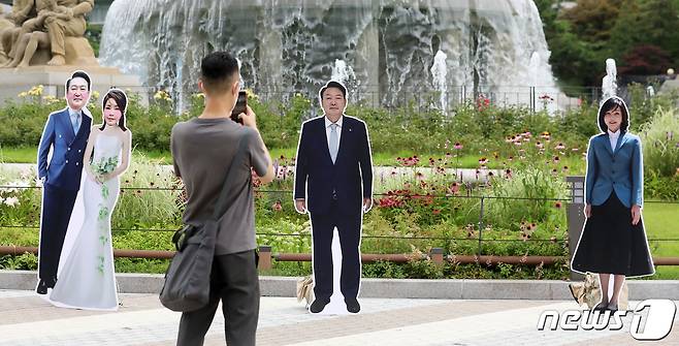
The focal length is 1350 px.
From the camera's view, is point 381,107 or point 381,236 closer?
point 381,236

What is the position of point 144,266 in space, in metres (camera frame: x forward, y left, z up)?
(11.75, 1.69, -0.81)

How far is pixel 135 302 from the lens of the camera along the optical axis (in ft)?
35.0

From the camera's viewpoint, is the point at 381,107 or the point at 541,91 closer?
the point at 381,107

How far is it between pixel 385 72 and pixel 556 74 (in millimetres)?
41783

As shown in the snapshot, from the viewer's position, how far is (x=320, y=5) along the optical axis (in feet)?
92.3

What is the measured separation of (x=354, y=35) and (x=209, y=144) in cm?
2200

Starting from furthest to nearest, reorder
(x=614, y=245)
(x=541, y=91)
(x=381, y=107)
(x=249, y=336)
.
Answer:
(x=541, y=91) → (x=381, y=107) → (x=614, y=245) → (x=249, y=336)

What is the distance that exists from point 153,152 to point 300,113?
2847mm

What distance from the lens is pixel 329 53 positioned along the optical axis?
92.8ft

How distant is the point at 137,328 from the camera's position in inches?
368

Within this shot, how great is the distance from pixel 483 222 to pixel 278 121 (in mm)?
9045

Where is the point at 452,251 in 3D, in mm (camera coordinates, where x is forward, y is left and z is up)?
(11859, -989, -686)

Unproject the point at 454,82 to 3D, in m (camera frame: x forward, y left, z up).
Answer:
(29.56, -2.51, 1.98)

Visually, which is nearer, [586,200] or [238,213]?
[238,213]

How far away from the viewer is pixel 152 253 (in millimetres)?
11703

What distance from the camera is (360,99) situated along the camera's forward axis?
1062 inches

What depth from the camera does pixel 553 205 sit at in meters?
13.2

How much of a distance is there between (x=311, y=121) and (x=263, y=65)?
18560 mm

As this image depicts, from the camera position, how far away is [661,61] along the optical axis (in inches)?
2751

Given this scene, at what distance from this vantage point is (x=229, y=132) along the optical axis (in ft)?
20.7

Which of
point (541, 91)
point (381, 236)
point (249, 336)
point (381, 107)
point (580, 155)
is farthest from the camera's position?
point (541, 91)

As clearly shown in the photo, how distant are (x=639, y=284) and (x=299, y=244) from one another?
3153 mm
